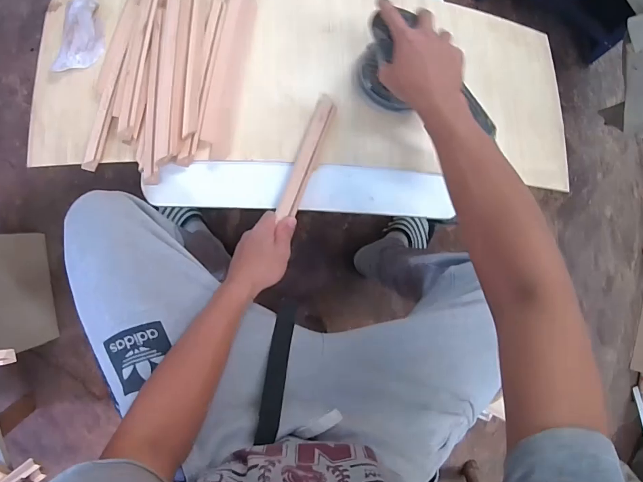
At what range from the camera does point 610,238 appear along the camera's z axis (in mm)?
1302

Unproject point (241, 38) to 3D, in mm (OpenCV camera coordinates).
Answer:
(-114, -319, 587)

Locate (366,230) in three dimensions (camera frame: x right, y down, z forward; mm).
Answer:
(118, -29, 1082)

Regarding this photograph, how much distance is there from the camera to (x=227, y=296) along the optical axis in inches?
18.65

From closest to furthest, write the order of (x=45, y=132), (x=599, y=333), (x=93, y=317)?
(x=93, y=317), (x=45, y=132), (x=599, y=333)

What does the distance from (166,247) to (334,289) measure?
592 millimetres

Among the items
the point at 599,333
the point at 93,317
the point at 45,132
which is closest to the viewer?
the point at 93,317

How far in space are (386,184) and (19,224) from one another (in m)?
0.92

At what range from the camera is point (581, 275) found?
50.11 inches

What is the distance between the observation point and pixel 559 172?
70.3cm

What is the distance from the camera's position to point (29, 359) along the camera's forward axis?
35.84 inches

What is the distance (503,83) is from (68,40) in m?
0.74

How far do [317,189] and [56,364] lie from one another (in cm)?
88.8

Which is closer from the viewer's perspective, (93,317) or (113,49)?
(93,317)

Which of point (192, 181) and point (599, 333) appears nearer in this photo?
point (192, 181)

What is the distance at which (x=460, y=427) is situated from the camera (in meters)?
0.50

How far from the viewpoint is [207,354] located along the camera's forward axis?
42.2 cm

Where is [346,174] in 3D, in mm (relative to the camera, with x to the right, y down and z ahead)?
(39, -100, 623)

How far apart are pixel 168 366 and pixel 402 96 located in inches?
15.40

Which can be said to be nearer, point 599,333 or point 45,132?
point 45,132

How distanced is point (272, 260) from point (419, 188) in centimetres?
28.0

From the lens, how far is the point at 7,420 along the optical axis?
34.36 inches

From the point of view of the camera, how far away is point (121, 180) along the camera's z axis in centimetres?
99.5
